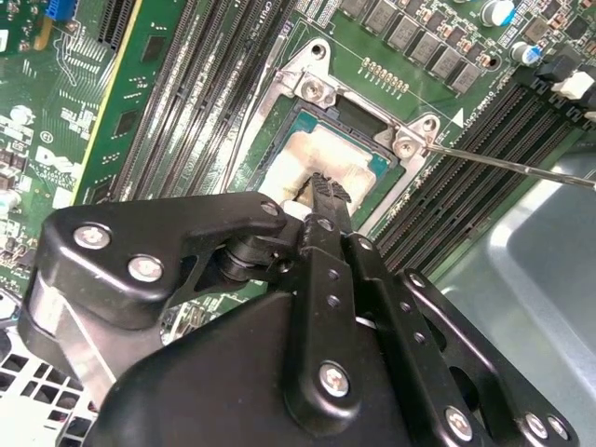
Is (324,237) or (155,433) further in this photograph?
(324,237)

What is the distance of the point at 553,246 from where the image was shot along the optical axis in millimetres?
157

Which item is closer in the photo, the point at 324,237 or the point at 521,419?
the point at 521,419

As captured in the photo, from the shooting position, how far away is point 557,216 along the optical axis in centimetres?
16.1

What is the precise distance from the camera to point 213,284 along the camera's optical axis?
4.09 inches

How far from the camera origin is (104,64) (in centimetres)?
14.2

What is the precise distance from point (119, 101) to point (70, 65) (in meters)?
0.038

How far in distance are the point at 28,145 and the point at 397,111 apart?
0.159 metres

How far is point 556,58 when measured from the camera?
0.431 ft

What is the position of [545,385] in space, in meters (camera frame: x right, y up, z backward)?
(0.091, -0.060, -0.133)

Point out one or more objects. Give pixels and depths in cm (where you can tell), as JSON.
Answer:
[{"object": "thin metal locking lever", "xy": [521, 168]}, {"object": "cpu", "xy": [328, 154], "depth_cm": 15.4}]

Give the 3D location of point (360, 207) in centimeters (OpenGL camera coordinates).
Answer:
(3.1, 0.7, -17.5)

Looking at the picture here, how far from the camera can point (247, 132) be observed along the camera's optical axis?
15.5 centimetres

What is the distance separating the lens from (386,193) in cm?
17.2

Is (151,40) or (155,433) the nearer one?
(155,433)

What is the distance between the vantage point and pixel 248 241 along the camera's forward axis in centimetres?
10.4

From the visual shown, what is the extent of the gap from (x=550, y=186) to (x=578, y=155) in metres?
0.017

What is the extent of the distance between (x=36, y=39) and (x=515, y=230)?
8.37 inches
